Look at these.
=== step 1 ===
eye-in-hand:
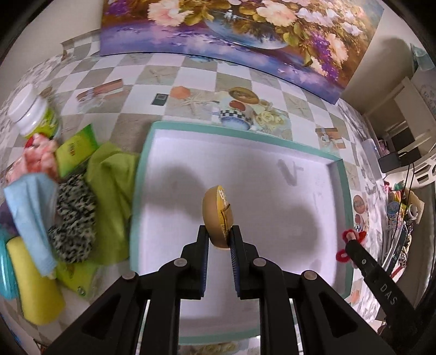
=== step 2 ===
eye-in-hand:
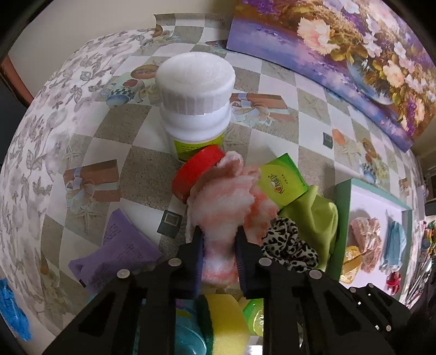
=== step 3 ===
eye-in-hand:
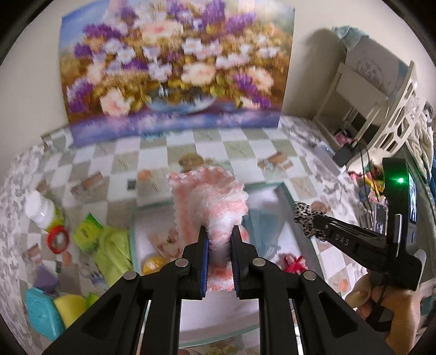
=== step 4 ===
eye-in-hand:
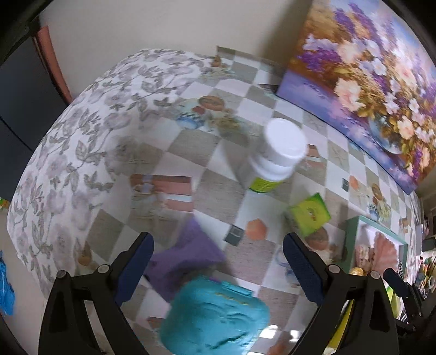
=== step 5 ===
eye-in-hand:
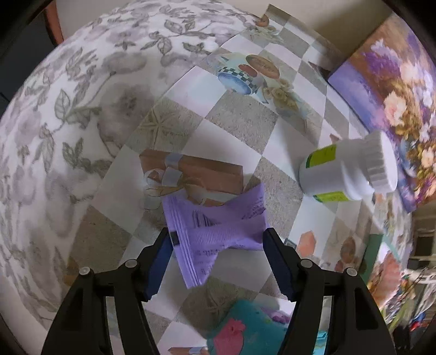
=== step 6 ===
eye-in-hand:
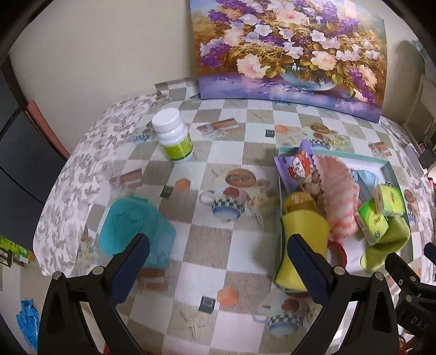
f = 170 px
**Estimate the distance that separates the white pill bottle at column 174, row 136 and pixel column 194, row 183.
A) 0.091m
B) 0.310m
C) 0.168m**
A) 0.091m

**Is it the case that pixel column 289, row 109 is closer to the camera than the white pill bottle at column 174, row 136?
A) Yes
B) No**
B) No

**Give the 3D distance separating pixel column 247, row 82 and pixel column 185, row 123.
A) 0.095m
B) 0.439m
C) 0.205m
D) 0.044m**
C) 0.205m

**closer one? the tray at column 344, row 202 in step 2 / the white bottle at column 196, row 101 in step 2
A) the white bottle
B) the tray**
A) the white bottle

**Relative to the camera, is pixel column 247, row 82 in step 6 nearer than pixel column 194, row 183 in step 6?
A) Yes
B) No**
B) No

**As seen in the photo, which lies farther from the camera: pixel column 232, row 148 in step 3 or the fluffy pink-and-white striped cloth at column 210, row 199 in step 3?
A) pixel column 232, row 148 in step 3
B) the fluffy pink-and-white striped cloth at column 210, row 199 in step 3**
A) pixel column 232, row 148 in step 3

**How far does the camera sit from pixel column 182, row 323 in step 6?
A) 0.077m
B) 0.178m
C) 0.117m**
B) 0.178m

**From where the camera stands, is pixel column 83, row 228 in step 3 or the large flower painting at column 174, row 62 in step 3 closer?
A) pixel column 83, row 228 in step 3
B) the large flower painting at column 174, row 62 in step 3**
A) pixel column 83, row 228 in step 3

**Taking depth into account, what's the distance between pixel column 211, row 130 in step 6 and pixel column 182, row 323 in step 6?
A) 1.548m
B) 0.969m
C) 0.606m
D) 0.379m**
D) 0.379m

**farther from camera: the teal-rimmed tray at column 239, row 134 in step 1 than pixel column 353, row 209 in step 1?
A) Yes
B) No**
B) No

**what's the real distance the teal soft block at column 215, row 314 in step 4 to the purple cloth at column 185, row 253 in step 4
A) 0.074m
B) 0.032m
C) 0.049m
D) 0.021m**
A) 0.074m

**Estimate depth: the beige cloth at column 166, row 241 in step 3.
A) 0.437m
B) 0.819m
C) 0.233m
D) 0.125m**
C) 0.233m

